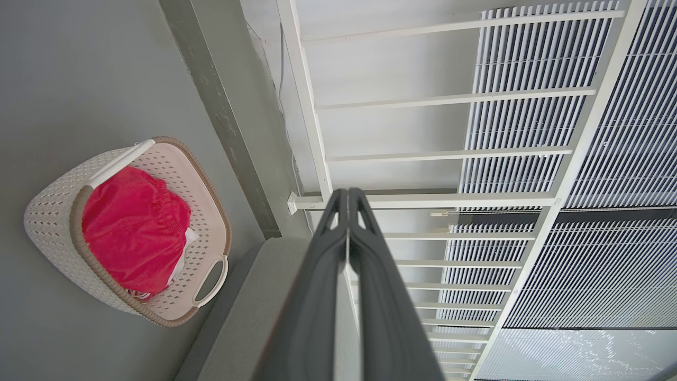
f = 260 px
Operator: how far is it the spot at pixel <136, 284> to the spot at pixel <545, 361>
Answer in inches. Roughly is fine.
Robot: 87 in
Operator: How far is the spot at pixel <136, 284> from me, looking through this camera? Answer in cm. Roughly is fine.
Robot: 40 cm
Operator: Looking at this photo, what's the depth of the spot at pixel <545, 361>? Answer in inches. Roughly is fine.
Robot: 61 in
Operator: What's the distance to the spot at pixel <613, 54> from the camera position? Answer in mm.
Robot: 600 mm
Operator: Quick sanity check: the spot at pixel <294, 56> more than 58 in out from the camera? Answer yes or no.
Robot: no
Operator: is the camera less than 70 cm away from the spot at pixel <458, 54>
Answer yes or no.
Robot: no
